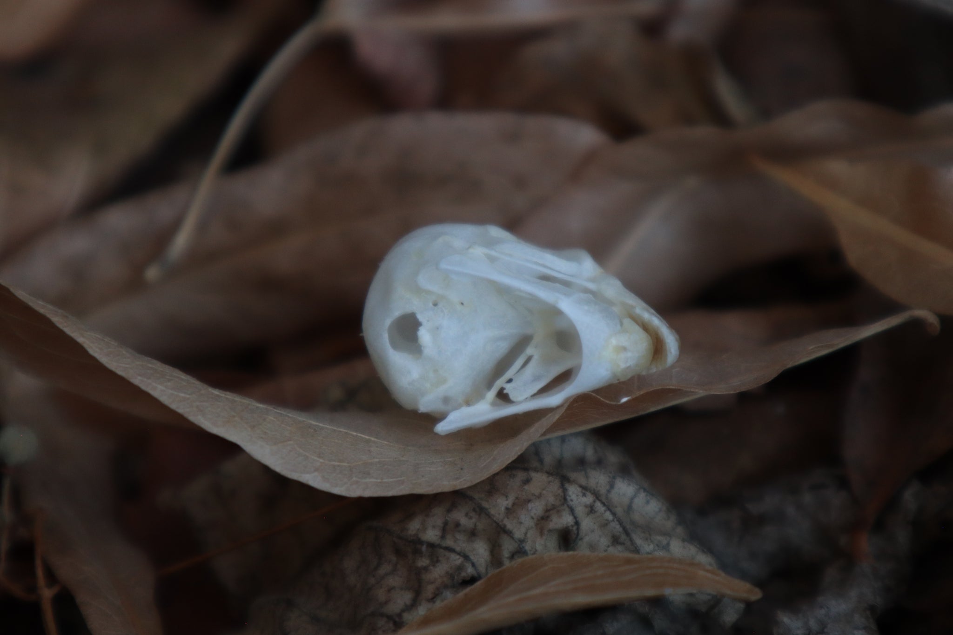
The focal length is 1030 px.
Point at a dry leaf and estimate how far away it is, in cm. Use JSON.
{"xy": [718, 359], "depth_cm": 8.3}
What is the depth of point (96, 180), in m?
0.118
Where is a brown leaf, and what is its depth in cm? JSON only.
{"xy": [310, 213], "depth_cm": 10.6}
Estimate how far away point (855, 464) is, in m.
0.086
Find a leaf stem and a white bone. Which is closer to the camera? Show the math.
Leaf stem: pixel (233, 139), depth ~ 11.2 cm
White bone: pixel (503, 324), depth ~ 7.8 cm
Comparison: 7.8 < 11.2
Closer to the camera: white bone
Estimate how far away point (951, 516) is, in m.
0.082
